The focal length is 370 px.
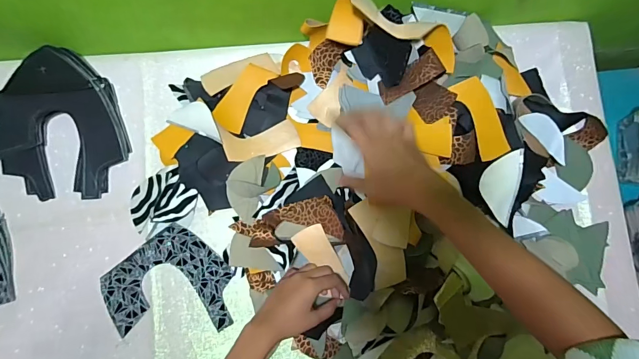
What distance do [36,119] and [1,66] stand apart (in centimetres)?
19.6

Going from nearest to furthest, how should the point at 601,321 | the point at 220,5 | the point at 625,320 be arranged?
the point at 601,321 < the point at 220,5 < the point at 625,320

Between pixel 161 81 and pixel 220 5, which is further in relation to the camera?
pixel 161 81

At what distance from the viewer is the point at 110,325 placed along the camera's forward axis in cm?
57.2

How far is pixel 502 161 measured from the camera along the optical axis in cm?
52.9

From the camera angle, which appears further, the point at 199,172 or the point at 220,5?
the point at 199,172

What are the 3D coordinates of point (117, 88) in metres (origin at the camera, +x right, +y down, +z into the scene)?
(-0.339, -0.154, 0.625)

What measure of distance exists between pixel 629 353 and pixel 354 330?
31.5 cm

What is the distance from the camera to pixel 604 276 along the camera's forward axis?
22.88 inches

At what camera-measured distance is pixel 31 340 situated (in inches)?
22.34

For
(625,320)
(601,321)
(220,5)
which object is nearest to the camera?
(601,321)

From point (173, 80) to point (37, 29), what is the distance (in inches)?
7.86

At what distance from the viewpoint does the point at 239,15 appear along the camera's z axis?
54.9 cm

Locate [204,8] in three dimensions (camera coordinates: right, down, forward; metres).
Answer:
(-0.162, -0.240, 0.522)

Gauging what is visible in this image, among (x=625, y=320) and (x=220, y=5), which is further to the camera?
(x=625, y=320)

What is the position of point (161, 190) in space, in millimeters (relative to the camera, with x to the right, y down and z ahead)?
(-252, 18, 595)

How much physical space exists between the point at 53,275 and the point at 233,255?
0.937ft

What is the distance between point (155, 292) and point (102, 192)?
0.600ft

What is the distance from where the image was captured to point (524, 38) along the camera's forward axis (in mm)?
656

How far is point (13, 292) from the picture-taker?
572mm

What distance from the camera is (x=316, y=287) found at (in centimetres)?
49.1

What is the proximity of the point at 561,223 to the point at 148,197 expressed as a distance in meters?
0.669

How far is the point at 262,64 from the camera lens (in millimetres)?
627
